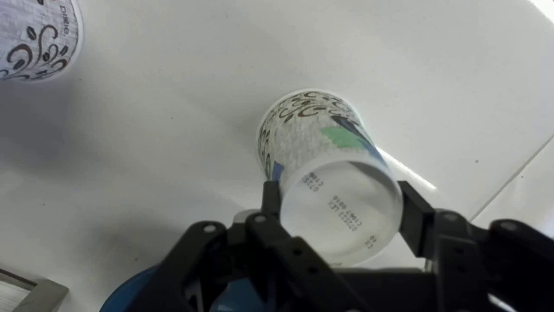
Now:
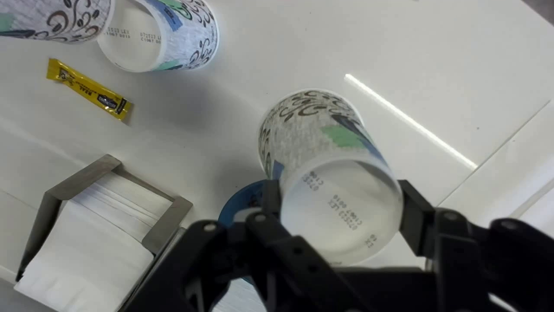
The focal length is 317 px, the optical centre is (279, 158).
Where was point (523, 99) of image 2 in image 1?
[533, 123]
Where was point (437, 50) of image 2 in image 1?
[421, 54]
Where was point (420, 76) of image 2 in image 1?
[398, 92]
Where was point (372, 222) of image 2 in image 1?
moved
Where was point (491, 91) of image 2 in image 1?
[493, 112]
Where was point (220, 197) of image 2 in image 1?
[112, 275]
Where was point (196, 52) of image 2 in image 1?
[23, 48]
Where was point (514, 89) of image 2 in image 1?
[523, 109]
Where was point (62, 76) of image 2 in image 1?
out of view
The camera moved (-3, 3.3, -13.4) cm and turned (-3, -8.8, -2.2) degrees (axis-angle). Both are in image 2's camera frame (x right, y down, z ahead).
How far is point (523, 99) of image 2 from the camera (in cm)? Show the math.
Match in image 1: (533, 123)
Lens distortion: small
With the camera's turn undone = (533, 123) rotated by (3, 8.8, 2.2) degrees = (629, 112)
Parallax in x = 629 − 523 = 106 px
Pixels from centre = 629 − 279 = 350 px
Depth = (focal length × move right − pixels from centre × move ahead) / parallax = (317 × (-3) − 350 × (-13.4)) / 106 = (-951 − (-4690)) / 106 = 3739 / 106 = 35.3 cm
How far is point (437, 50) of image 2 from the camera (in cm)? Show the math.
Match in image 1: (421, 54)
Lens distortion: small
With the camera's turn undone = (421, 54) rotated by (3, 8.8, 2.2) degrees = (493, 32)
Parallax in x = 493 − 437 = 56 px
Pixels from centre = 493 − 279 = 214 px
Depth = (focal length × move right − pixels from centre × move ahead) / parallax = (317 × (-3) − 214 × (-13.4)) / 56 = (-951 − (-2867.6)) / 56 = 1916.6 / 56 = 34.2 cm
